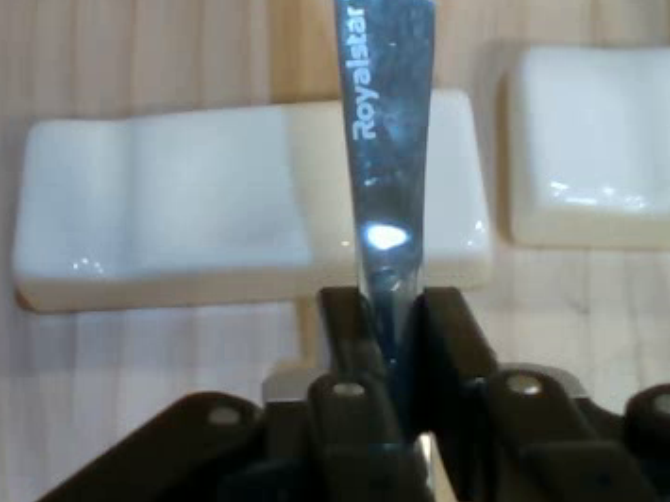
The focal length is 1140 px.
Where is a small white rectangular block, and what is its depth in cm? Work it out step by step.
Pixel: (629, 155)
Edges: (649, 50), (649, 248)
Size in pixels = 248 - 50 = 198 px
True size ≈ 4.4 cm
Depth = focal length · true size / size in pixels = 1140 · 4.4 / 198 = 25.3 cm
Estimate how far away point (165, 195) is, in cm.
25.7
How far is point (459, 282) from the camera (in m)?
0.249
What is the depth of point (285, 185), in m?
0.254
